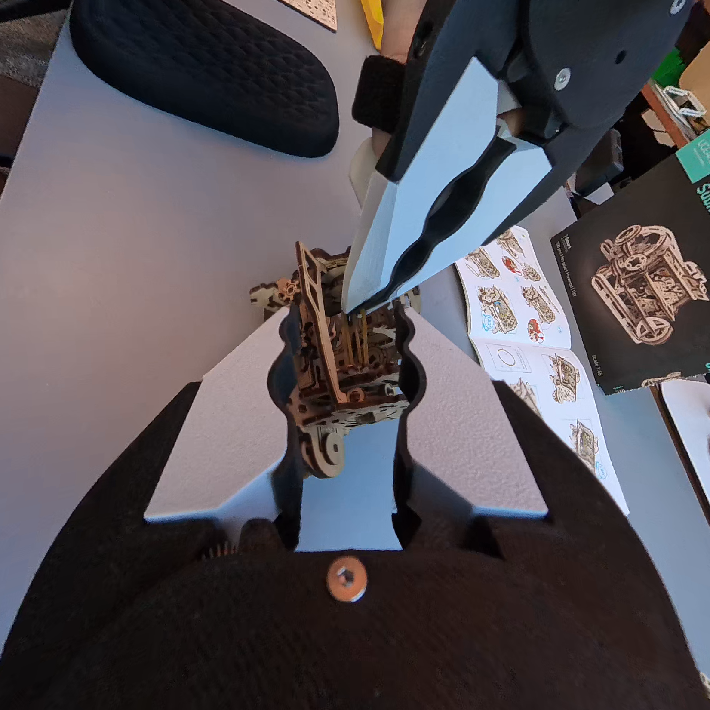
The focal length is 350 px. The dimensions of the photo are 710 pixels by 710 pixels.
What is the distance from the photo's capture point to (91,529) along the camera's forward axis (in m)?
0.062

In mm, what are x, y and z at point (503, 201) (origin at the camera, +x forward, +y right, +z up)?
(141, 61, 64)

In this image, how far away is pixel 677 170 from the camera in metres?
0.312

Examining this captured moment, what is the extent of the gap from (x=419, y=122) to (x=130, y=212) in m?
0.172

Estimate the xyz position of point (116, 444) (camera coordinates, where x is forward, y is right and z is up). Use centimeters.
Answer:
(15.6, -10.6, -3.9)

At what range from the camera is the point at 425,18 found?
9.4 cm

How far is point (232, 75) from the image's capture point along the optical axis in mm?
238

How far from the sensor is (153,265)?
18.8cm

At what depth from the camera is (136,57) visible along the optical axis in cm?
20.5

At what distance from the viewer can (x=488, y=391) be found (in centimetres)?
9.0

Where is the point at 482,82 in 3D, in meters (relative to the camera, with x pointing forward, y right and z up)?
(0.103, 0.039, 0.085)

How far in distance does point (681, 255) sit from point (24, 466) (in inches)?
18.50

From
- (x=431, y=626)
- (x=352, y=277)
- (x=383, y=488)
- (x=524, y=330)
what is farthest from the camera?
(x=524, y=330)

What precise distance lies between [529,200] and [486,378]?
9.8cm

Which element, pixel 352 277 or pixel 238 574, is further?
pixel 352 277

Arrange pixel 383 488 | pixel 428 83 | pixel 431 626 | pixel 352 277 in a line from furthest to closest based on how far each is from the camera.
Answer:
1. pixel 383 488
2. pixel 352 277
3. pixel 428 83
4. pixel 431 626

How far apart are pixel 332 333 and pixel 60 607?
123mm

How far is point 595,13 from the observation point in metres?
0.098

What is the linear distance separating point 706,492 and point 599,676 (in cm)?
48.7

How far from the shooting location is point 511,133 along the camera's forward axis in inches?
5.40

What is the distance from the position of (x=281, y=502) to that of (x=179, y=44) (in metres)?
0.304

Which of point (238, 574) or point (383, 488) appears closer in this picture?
point (238, 574)
